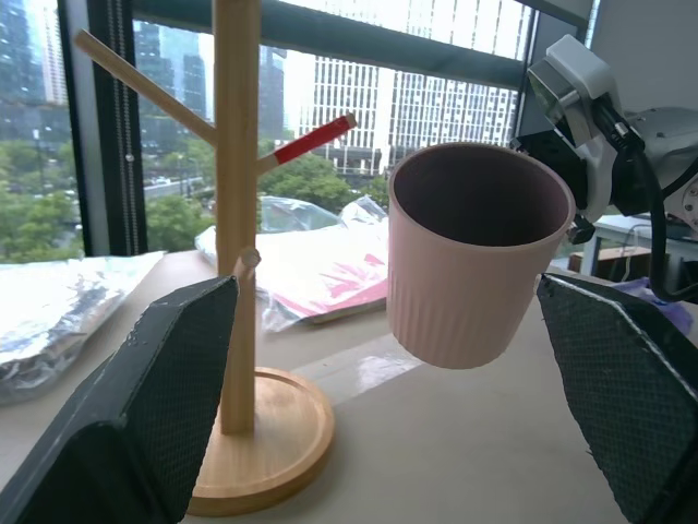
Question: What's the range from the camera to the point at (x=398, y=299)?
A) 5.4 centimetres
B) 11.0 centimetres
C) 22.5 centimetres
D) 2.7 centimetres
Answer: C

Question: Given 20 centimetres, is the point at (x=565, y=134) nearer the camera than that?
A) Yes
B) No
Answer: B

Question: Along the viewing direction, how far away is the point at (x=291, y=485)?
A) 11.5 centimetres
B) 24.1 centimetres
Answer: B

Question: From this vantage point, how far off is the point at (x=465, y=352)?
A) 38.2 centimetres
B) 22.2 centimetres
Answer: B

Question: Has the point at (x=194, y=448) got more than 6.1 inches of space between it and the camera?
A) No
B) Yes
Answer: A

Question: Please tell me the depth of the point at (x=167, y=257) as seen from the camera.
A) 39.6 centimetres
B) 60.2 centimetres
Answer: B

